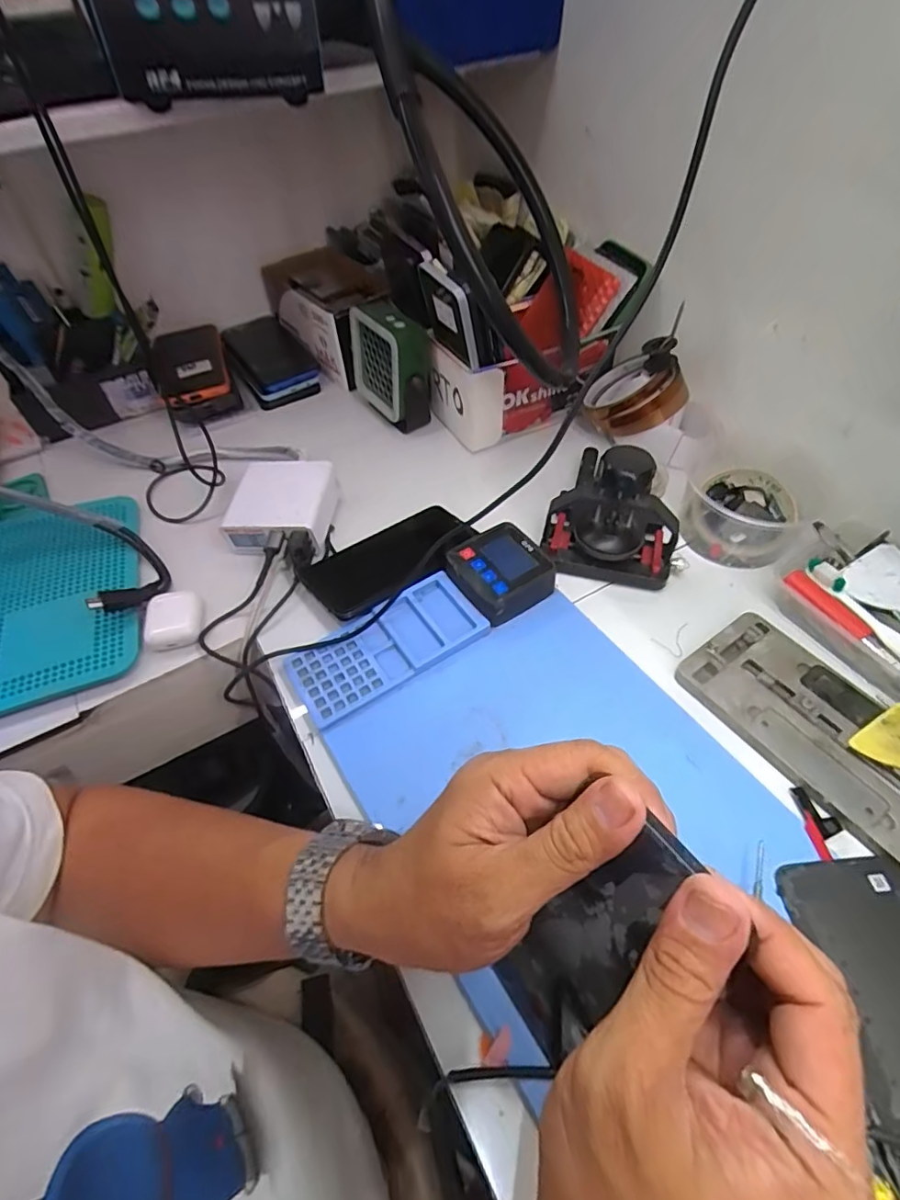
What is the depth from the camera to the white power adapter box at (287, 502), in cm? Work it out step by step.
Edges: (226, 511), (336, 511)
Physical span across the line of sight ≈ 10.4 cm
Apparent span = 336 − 226 = 110 px
Focal length ≈ 550 px
Depth = focal length × physical span / apparent span = 550 × 10.4 / 110 = 52.0 cm
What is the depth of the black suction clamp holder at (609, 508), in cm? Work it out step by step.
Edges: (619, 444), (619, 585)
Physical span across the line of sight ≈ 11.4 cm
Apparent span = 585 − 444 = 141 px
Depth = focal length × physical span / apparent span = 550 × 11.4 / 141 = 44.5 cm
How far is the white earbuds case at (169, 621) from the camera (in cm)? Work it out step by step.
Edges: (144, 621), (203, 621)
Physical span across the line of sight ≈ 4.9 cm
Apparent span = 203 − 144 = 59 px
Depth = focal length × physical span / apparent span = 550 × 4.9 / 59 = 45.7 cm
